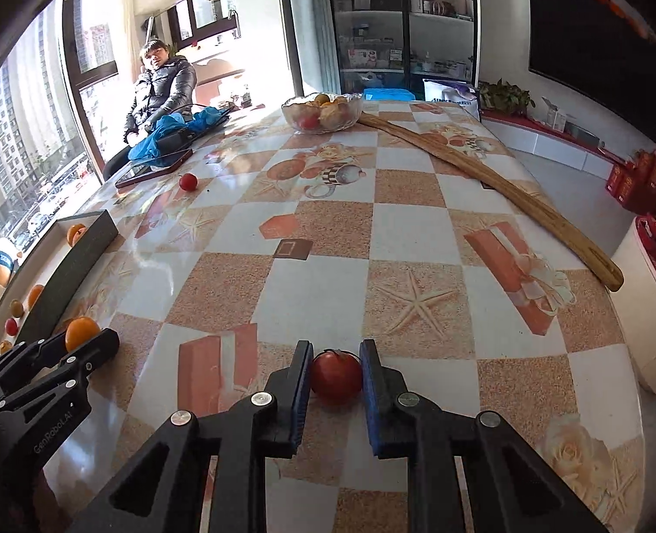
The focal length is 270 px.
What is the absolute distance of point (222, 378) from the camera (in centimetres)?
12.2

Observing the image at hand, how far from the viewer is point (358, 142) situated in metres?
0.314

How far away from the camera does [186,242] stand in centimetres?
20.6

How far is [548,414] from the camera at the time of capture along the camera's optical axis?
0.083 meters

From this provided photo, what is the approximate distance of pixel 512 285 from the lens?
0.141m

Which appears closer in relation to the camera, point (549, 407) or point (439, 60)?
point (549, 407)

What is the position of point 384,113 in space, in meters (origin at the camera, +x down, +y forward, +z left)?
(-0.277, 0.418, -0.098)

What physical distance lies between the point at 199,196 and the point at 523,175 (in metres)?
0.359

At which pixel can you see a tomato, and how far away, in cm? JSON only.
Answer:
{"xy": [336, 376], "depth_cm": 9.9}

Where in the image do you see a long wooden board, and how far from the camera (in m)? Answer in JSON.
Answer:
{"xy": [486, 179], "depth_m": 0.216}

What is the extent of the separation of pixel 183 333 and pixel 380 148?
0.280 meters

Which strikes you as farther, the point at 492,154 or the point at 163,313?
the point at 492,154

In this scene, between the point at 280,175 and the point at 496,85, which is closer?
the point at 280,175

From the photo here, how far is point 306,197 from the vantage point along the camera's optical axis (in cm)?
22.8

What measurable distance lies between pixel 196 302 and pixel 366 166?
20.7 centimetres

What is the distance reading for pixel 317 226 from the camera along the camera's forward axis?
197mm

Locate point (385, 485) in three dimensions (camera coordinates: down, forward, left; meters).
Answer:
(0.089, 0.080, -0.023)

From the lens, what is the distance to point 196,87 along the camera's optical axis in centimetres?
134.5

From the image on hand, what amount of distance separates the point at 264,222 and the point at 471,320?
0.543ft
